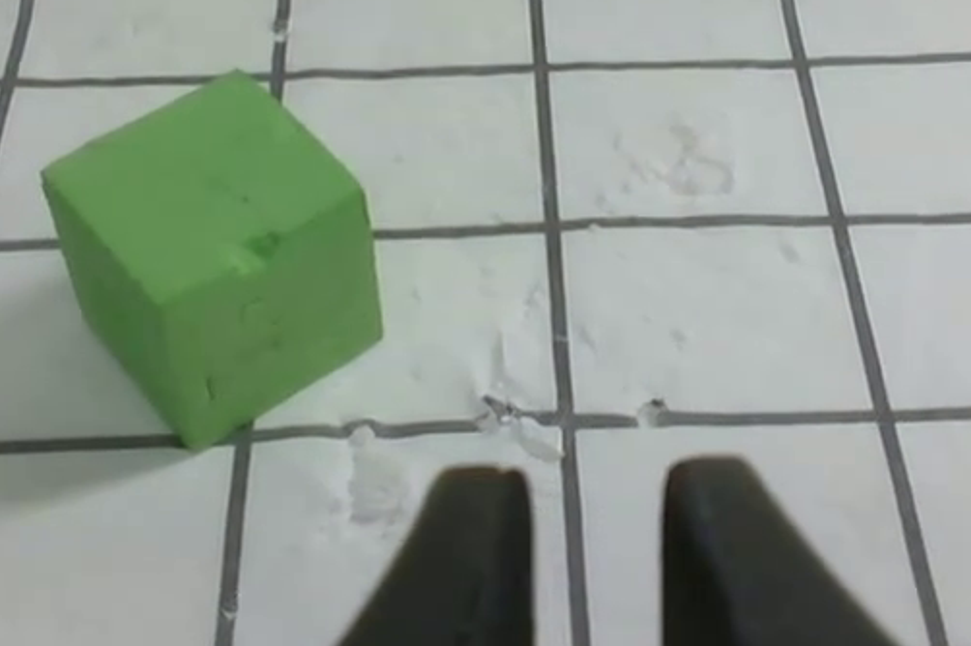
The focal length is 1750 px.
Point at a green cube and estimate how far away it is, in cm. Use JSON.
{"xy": [213, 217], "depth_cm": 22.8}
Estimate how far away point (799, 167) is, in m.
0.278
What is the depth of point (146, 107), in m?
0.292
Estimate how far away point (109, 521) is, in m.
0.234
